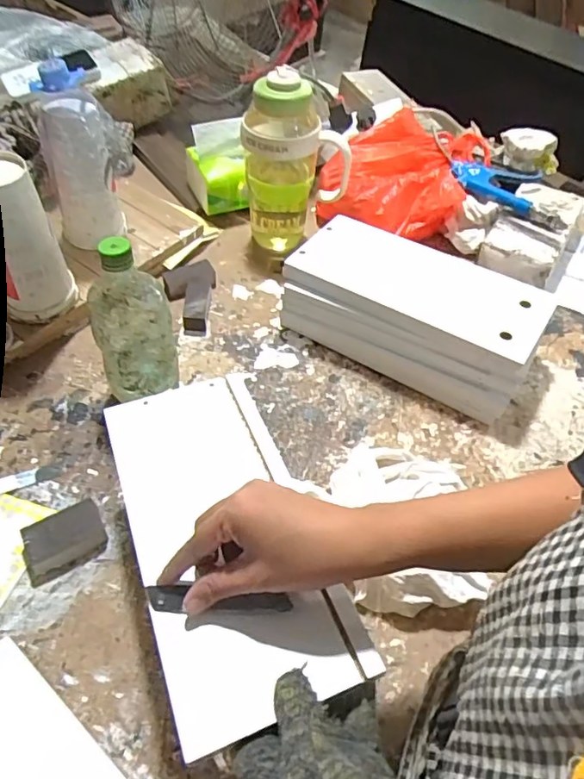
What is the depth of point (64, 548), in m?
0.503
